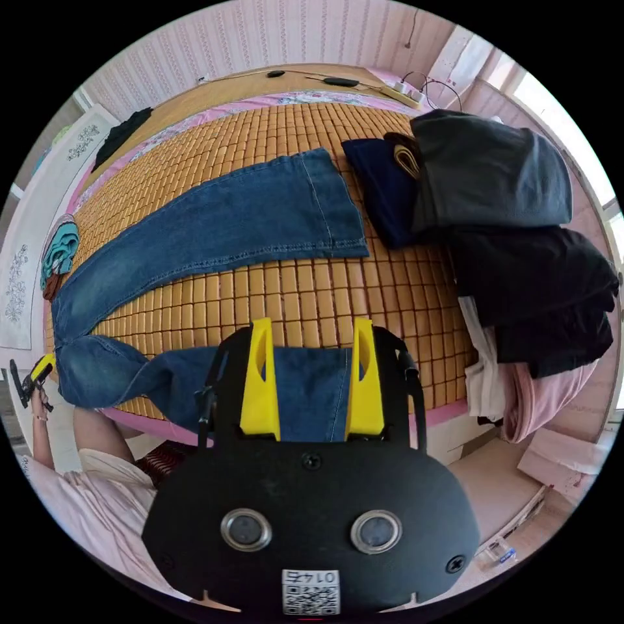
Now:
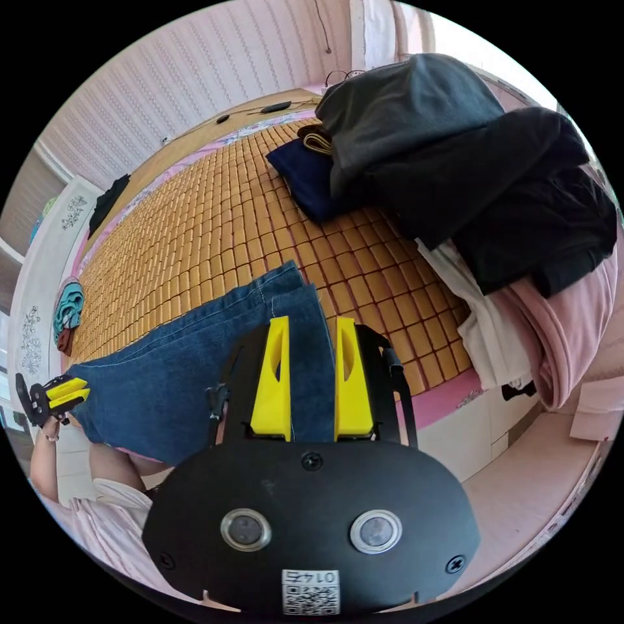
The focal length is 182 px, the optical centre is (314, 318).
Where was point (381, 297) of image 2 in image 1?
[422, 332]
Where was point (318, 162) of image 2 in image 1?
[404, 183]
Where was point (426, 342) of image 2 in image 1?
[442, 374]
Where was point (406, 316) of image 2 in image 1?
[435, 351]
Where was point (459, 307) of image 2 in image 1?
[470, 353]
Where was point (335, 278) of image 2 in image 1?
[392, 306]
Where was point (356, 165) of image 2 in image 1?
[448, 218]
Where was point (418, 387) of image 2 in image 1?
[429, 404]
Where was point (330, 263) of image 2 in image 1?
[391, 290]
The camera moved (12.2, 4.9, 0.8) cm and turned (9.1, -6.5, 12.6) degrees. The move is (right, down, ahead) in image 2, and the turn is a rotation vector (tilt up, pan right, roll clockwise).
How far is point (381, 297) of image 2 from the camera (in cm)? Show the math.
Same point in image 1: (422, 332)
Lens distortion: too large to triangulate
Depth: about 23.3 cm
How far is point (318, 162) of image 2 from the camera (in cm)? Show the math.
Same point in image 1: (404, 183)
Lens distortion: too large to triangulate
Depth: about 25.1 cm
